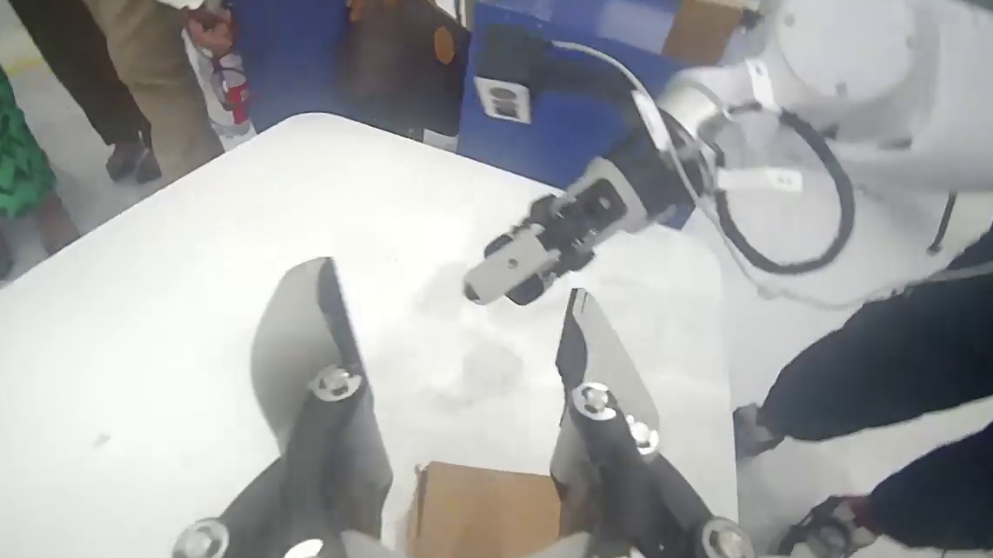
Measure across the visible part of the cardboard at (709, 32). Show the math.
True size: about 8.0 cm
Edges: (674, 18), (729, 41)
Size in the image = sqrt((729 - 674)^2 + (41 - 18)^2) = 60 px
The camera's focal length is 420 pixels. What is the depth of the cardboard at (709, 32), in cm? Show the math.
Depth = focal length * true size / size in the image = 420 * 8.0 / 60 = 56.0 cm
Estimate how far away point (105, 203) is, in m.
1.38
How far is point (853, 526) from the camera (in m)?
0.83
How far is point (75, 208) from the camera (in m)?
1.35
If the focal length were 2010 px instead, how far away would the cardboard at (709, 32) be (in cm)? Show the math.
Depth = focal length * true size / size in the image = 2010 * 8.0 / 60 = 268.0 cm
